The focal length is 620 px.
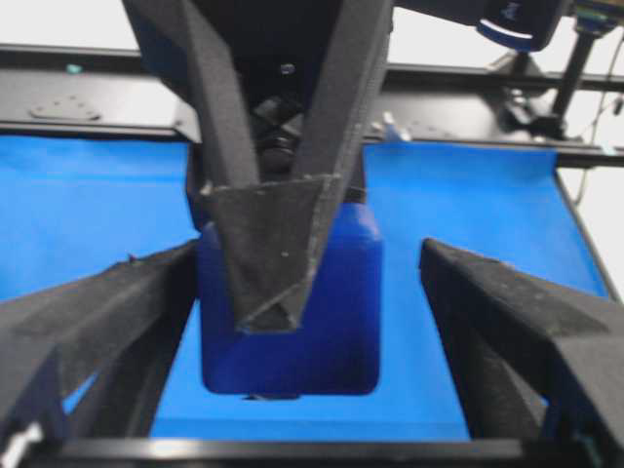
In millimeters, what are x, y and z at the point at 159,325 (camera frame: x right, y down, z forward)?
(-33, 22, 142)

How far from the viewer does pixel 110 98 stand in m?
0.728

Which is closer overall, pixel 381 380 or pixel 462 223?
pixel 381 380

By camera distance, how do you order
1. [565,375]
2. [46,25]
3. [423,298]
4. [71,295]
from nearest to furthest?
[565,375]
[71,295]
[423,298]
[46,25]

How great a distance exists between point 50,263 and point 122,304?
456 mm

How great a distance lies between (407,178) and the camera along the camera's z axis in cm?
64.3

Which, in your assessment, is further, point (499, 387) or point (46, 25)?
point (46, 25)

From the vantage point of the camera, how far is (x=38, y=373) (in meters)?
0.089

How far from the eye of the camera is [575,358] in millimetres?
88

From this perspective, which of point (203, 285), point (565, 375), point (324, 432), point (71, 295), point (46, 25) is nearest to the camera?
point (565, 375)

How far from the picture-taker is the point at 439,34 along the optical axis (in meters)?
0.905

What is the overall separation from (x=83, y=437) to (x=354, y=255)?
0.065 meters

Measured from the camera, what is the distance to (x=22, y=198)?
58.8 centimetres

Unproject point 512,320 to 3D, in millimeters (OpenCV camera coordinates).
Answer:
(35, 15, 104)

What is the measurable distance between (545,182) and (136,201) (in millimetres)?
420

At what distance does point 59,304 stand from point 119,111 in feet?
2.103

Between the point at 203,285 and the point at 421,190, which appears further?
the point at 421,190

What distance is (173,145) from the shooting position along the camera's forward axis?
652 mm

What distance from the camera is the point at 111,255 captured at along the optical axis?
54.2 centimetres

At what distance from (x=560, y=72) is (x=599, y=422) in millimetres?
827

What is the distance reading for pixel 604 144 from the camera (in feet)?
2.265

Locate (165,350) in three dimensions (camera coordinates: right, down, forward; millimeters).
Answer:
(-31, 27, 140)

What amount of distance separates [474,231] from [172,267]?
49.3cm
